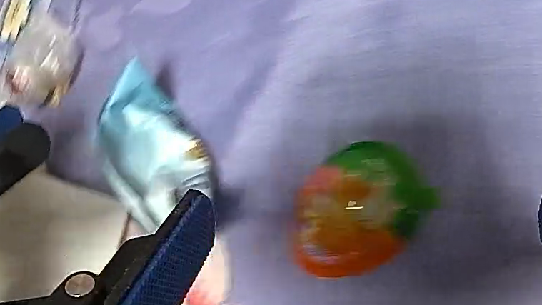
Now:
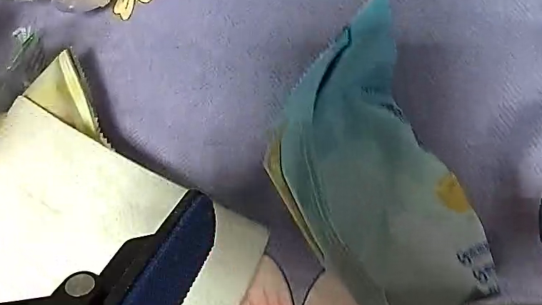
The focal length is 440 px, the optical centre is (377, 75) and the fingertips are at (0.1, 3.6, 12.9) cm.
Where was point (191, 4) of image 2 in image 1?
[85, 86]
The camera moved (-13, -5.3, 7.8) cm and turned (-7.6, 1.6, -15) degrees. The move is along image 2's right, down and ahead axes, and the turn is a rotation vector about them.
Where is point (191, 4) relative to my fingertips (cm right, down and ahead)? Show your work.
In image 1: (85, 86)
Lens distortion: too large to triangulate
Depth ≈ 19.0 cm
Right of the camera ≈ -8.7 cm
Down from the camera ≈ -3.3 cm
Offset = (right, down, depth) − fingertips = (-8.7, -3.3, 19.0) − (0.1, 3.6, 12.9) = (-8.8, -6.9, 6.1) cm
Is that point where the fingertips would close? no
